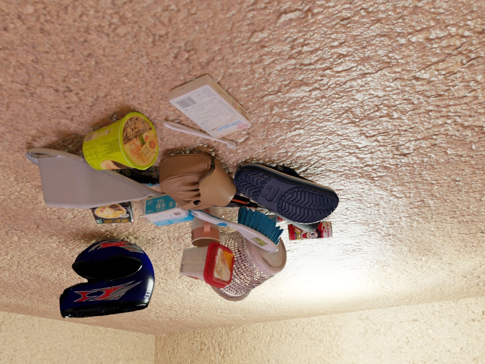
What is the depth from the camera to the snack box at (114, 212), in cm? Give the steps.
Opposite edges: (93, 216), (132, 211)
Actual size across the line of sight ≈ 10.8 cm
Apparent size = √((132 − 93)² + (216 − 211)²) = 39 px
Focal length ≈ 460 px
Distance = focal length × actual size / apparent size = 460 × 10.8 / 39 = 127.4 cm
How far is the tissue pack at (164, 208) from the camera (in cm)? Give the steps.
Opposite edges: (143, 202), (193, 217)
Actual size across the line of sight ≈ 14.2 cm
Apparent size = √((193 − 143)² + (217 − 202)²) = 52 px
Distance = focal length × actual size / apparent size = 460 × 14.2 / 52 = 125.6 cm
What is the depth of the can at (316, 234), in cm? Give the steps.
Opposite edges: (288, 232), (332, 229)
Actual size across the line of sight ≈ 13.7 cm
Apparent size = √((332 − 288)² + (232 − 229)²) = 44 px
Distance = focal length × actual size / apparent size = 460 × 13.7 / 44 = 143.2 cm
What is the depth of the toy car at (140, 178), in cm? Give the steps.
Opposite edges: (116, 171), (158, 171)
Actual size across the line of sight ≈ 10.0 cm
Apparent size = 158 − 116 = 42 px
Distance = focal length × actual size / apparent size = 460 × 10.0 / 42 = 109.5 cm
